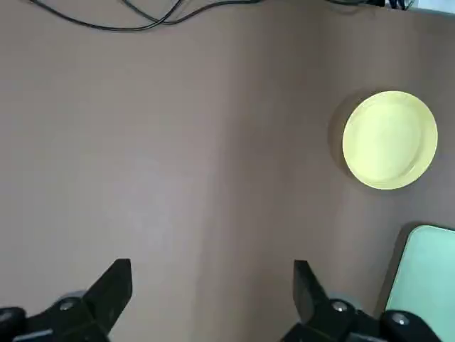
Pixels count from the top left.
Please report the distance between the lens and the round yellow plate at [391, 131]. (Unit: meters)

About 0.532 meters.

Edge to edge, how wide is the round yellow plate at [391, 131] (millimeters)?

About 183 millimeters.

